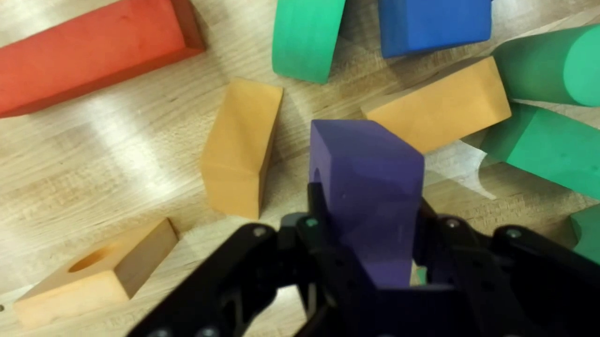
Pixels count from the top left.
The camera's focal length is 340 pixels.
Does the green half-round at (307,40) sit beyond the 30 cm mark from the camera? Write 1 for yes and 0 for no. 0
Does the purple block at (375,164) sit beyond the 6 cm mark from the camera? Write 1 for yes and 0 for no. 1
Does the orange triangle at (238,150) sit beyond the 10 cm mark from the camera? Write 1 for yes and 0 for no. 1
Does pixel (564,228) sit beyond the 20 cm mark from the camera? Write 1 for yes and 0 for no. 1
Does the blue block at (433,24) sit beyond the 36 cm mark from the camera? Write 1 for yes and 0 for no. 0
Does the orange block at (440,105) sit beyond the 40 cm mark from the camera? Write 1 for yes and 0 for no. 0
